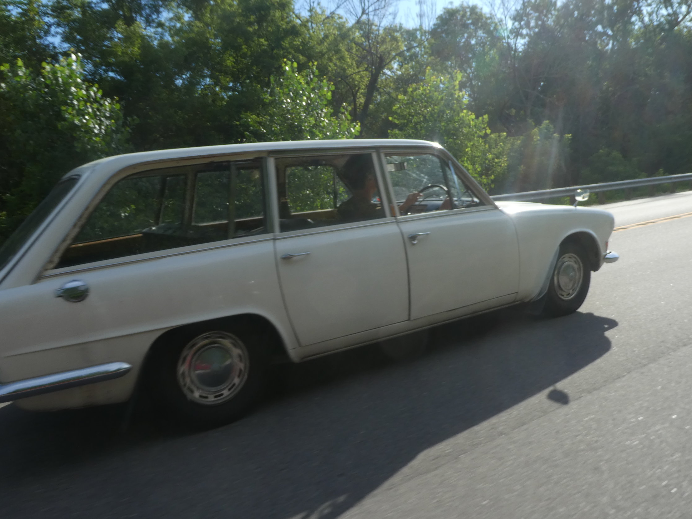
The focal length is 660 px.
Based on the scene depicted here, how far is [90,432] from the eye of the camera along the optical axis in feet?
13.4

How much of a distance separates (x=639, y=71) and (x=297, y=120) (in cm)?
3157

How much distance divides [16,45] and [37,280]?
935 inches

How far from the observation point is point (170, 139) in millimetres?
27417

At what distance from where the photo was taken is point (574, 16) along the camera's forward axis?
1700 inches

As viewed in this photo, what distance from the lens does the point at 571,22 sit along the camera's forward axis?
43.1 m

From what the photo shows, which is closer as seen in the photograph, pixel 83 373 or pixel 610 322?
pixel 83 373

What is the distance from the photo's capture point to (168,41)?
27.6 metres

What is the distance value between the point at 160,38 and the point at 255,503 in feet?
92.2

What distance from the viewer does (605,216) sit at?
6037 mm

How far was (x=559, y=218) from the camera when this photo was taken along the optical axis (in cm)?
560

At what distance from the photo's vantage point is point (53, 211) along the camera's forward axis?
3686 mm

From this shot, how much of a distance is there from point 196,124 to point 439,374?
987 inches

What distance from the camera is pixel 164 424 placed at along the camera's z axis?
4.12 metres

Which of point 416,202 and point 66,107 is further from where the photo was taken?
point 66,107

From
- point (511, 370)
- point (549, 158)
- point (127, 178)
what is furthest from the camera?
point (549, 158)

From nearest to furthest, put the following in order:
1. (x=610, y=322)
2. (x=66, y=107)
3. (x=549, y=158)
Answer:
(x=610, y=322)
(x=66, y=107)
(x=549, y=158)

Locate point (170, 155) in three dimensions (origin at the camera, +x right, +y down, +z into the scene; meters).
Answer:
(-1.04, -0.62, 3.96)

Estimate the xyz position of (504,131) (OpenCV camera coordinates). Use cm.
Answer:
(1034, -835, 4299)

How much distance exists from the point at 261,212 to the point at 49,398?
1618 mm

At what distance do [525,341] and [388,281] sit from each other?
1.47 metres

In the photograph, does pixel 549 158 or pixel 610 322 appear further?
pixel 549 158

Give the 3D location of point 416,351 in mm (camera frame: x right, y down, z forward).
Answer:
(561, 733, 5241)
